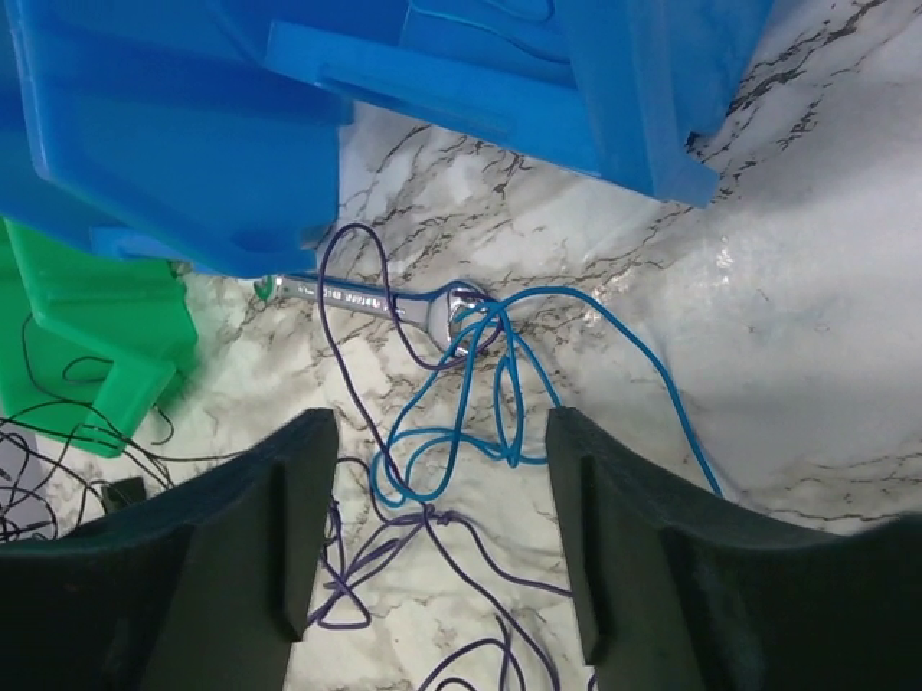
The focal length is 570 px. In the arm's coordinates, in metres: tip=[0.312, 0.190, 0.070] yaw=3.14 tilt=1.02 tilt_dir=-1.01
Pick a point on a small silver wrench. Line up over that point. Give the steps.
Small silver wrench: pixel (434, 310)
Going straight down, the gripper lands at: (553, 397)
Gap right in the image ≈ -0.048 m
Gap up in the image ≈ 0.029 m
Image right, in the arm's axes = (cos(yaw), sin(yaw)) = (cos(3.14), sin(3.14)) = (-1.000, 0.002)
Image up, in the arm's axes = (-sin(yaw), cos(yaw)) = (-0.002, -1.000)
Move = gap right · image right + gap up · image up = -0.048 · (-1.000, 0.002) + 0.029 · (-0.002, -1.000) = (0.048, -0.029) m
Goal = tip + move = (0.312, 0.190) + (0.048, -0.029) = (0.360, 0.161) m
Length of the move = √(0.048² + (-0.029)²) = 0.056 m
Already lined up (within 0.02 m)? 0.056 ≥ 0.02, so no
